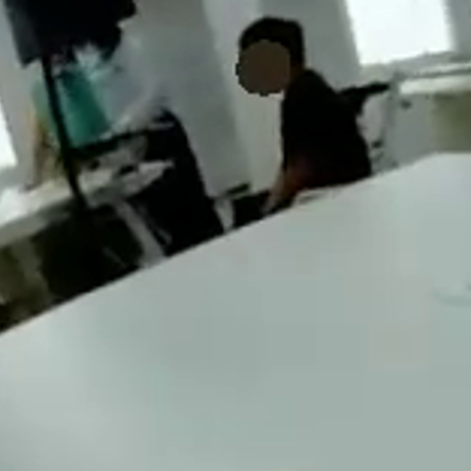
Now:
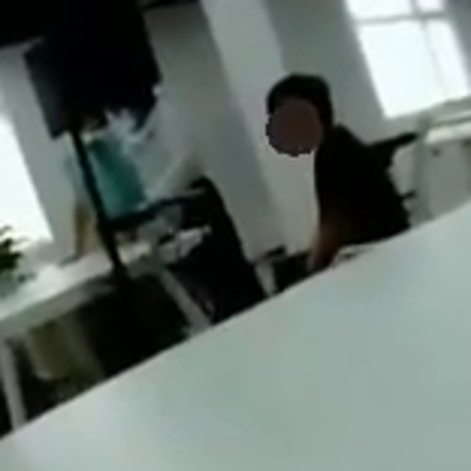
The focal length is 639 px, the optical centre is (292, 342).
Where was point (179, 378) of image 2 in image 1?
[124, 311]
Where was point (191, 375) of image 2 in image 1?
[136, 308]
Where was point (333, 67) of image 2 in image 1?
[312, 13]
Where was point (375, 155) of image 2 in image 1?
[346, 102]
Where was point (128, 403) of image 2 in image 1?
[73, 332]
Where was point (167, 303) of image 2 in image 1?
[124, 233]
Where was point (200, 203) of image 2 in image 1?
[165, 137]
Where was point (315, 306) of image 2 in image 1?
[265, 247]
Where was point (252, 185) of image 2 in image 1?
[218, 123]
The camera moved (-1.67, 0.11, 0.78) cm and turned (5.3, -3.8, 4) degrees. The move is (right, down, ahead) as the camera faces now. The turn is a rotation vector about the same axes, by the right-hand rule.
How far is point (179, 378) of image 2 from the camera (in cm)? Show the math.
Same point in image 1: (124, 311)
Lens distortion: too large to triangulate
Depth ≈ 72.9 cm
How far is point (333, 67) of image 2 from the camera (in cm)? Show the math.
Same point in image 1: (312, 13)
Lens distortion: too large to triangulate
Depth ≈ 390.8 cm
